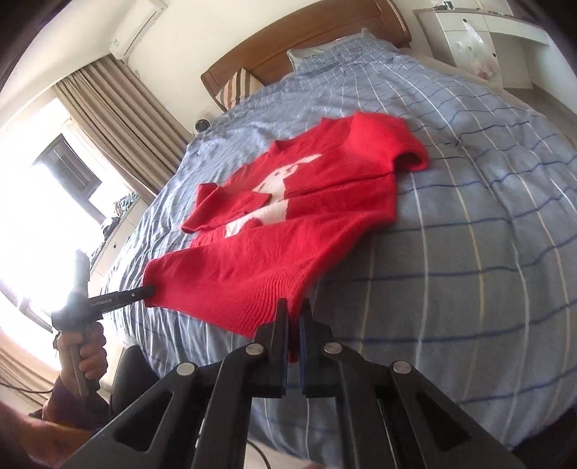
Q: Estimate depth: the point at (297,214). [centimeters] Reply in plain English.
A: From where the picture was taken, the point at (297,214) is about 26.4 centimeters away.
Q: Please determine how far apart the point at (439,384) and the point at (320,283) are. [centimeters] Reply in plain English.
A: The point at (439,384) and the point at (320,283) are 13.9 centimeters apart.
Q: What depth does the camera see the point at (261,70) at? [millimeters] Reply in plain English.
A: The camera sees the point at (261,70) at a depth of 1394 millimeters.
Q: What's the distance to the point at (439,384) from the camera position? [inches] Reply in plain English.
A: In this image, the depth of the point at (439,384) is roughly 4.4 inches.
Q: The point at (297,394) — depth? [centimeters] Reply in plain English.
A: The z-distance from the camera to the point at (297,394) is 17.7 centimeters.
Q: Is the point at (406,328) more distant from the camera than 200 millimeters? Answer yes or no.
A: No
